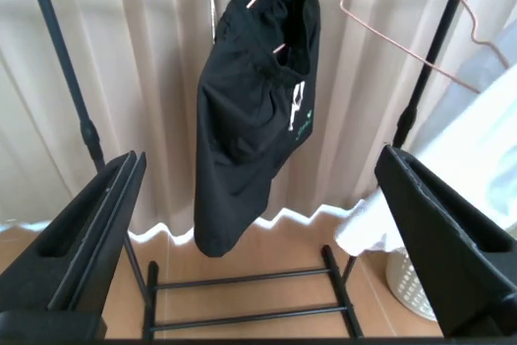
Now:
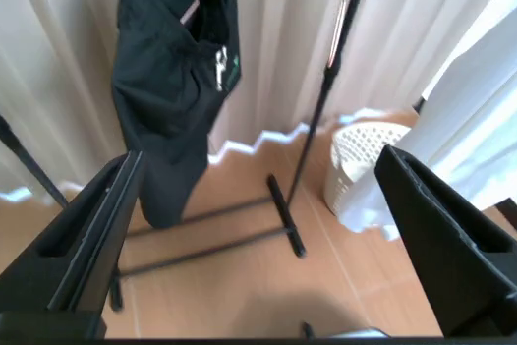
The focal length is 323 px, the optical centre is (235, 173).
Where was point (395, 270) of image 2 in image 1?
out of view
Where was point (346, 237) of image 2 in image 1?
[412, 330]
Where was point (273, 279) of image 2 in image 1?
out of view
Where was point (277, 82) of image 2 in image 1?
[340, 151]
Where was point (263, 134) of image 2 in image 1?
[322, 207]
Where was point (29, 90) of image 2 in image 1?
[116, 128]
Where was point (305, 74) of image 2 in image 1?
[369, 145]
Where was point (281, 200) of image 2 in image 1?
[336, 273]
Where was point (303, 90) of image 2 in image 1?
[366, 162]
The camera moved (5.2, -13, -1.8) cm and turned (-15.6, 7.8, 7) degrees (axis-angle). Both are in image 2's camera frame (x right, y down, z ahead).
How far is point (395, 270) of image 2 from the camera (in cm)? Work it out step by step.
Same point in image 1: out of view, so can't triangulate
Depth by eye ≈ 138.4 cm
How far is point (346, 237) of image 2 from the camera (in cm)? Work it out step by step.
Same point in image 1: (412, 330)
Lens distortion: small
Corrected for the turn = (412, 330) rotated by (15.6, -7.8, -7) degrees = (358, 209)
Disparity in y = 209 - 237 = -28 px
Pixels from centre = 209 - 173 = 36 px
Depth = (focal length · move down - pixels from centre · move ahead) / disparity = (323 · (-13) - 36 · (-1.8)) / (-28) = (-4199 - (-64.8)) / (-28) = -4134.2 / (-28) = 147.7 cm
